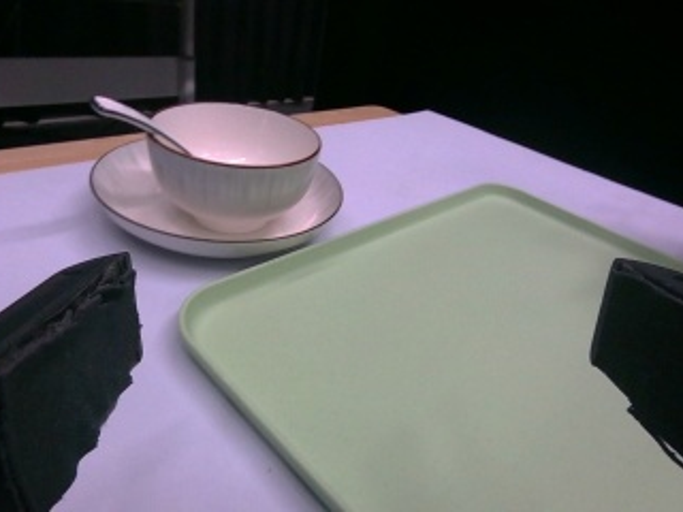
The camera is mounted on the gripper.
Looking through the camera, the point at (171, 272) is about 28.2 cm away.
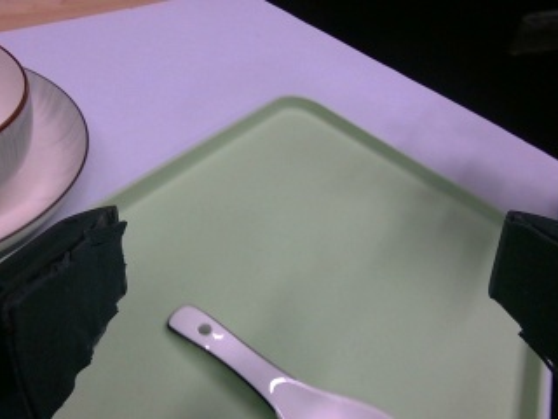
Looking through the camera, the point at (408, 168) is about 34.5 cm away.
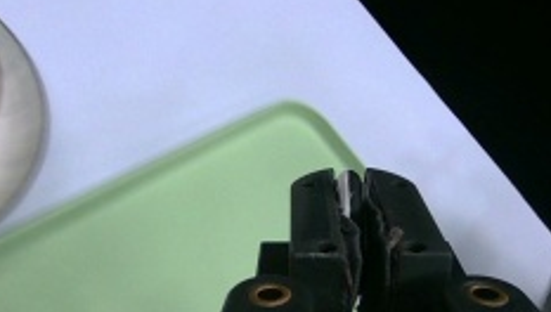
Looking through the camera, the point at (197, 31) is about 41.1 cm away.
